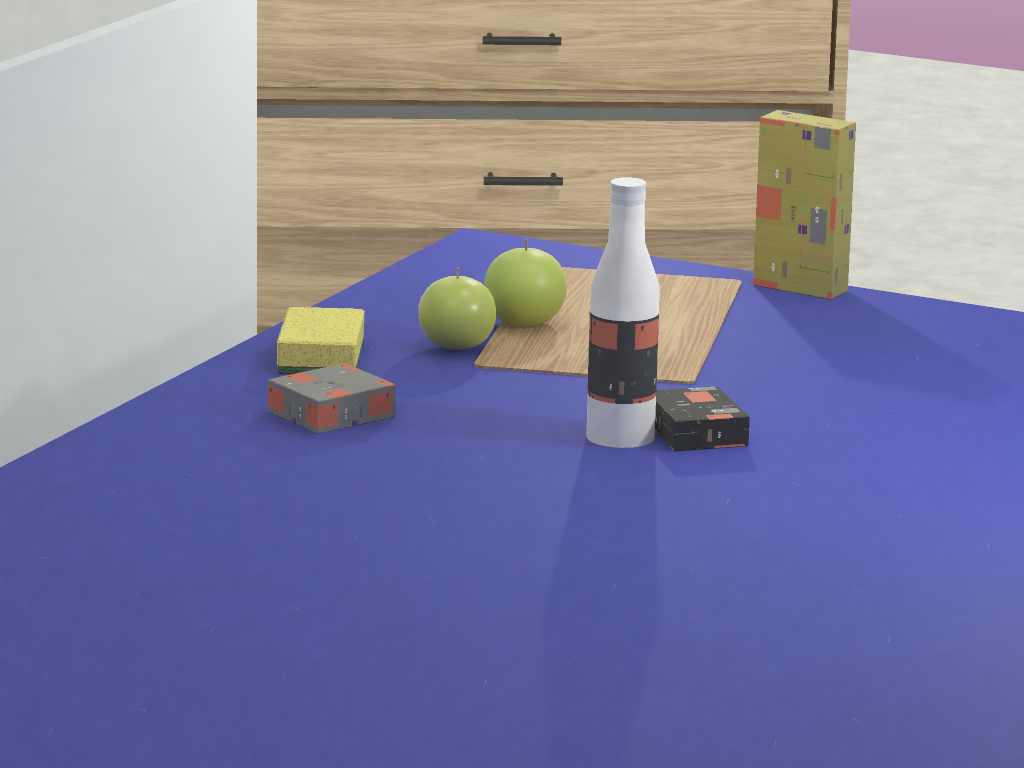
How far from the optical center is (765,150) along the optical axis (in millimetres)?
3790

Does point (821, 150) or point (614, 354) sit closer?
point (614, 354)

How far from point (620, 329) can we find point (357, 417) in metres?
0.253

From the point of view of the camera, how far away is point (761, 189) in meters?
3.804

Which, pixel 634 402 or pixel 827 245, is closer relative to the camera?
pixel 634 402

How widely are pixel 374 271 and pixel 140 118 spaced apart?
4.197 feet

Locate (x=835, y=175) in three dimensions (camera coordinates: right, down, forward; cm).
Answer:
(31.6, -20.4, 375.6)

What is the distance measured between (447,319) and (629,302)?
0.994 ft

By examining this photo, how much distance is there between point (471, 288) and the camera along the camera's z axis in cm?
357.5

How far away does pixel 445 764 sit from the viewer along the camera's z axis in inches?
105.65

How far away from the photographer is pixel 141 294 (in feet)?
12.940

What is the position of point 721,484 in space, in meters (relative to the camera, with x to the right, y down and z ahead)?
(0.178, 0.085, 3.261)

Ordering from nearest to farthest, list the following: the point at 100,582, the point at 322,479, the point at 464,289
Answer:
the point at 100,582, the point at 322,479, the point at 464,289

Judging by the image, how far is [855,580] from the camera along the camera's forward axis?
3047mm

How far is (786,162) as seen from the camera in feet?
12.406

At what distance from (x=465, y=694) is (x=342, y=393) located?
2.043 feet

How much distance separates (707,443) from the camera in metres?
3.346
